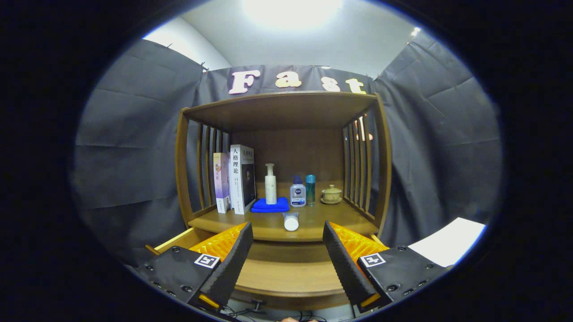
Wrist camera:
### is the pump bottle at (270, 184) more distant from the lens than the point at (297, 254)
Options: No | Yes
Yes

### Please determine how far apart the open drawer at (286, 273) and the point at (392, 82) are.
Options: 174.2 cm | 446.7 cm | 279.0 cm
174.2 cm

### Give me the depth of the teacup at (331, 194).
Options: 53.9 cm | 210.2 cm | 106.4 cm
53.9 cm

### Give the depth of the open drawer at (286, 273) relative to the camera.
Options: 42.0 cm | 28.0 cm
28.0 cm

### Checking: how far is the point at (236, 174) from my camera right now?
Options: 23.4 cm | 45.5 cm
45.5 cm

